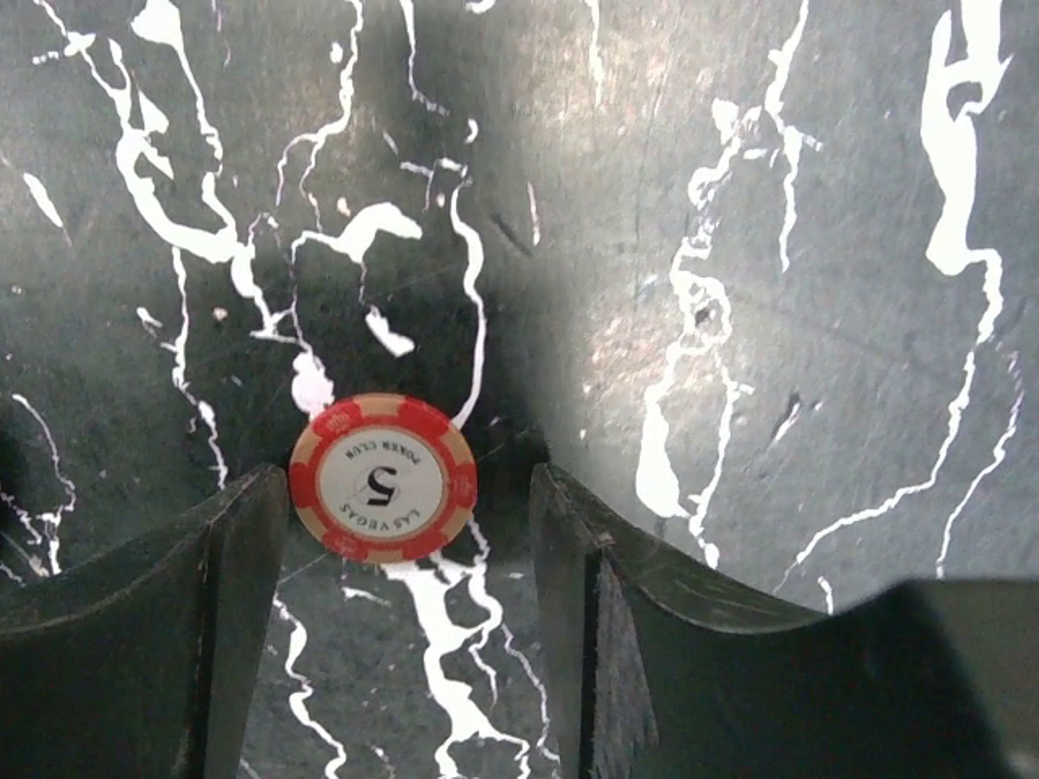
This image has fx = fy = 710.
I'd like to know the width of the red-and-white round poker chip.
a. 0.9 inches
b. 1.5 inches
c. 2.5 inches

b

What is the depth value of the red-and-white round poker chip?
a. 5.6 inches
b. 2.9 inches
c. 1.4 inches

a

